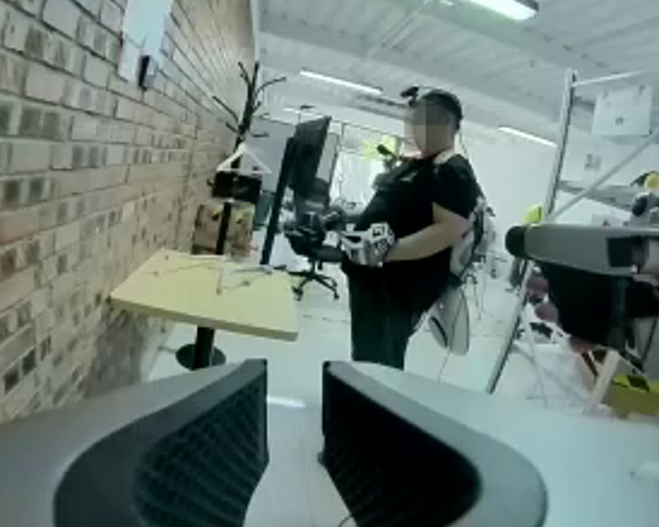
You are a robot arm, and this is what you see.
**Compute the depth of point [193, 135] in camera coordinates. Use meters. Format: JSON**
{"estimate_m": 1.688}

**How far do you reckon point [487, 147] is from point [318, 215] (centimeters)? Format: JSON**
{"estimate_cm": 264.5}

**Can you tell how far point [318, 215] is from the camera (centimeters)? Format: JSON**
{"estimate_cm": 365.1}

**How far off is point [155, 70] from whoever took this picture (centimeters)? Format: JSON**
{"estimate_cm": 89.4}

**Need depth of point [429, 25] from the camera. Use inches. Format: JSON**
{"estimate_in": 120.1}

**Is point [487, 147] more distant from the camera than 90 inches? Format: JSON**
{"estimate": true}

